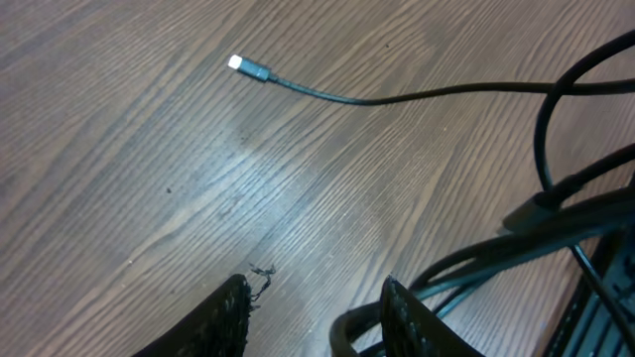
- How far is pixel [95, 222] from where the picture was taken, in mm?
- Roughly 275 mm
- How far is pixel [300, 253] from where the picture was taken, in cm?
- Roughly 30.5 cm
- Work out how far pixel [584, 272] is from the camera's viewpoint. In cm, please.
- Roughly 35.2 cm
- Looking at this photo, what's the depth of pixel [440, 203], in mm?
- Roughly 346 mm
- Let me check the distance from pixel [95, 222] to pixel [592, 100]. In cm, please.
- Roughly 59.5 cm
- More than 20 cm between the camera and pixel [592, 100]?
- Yes
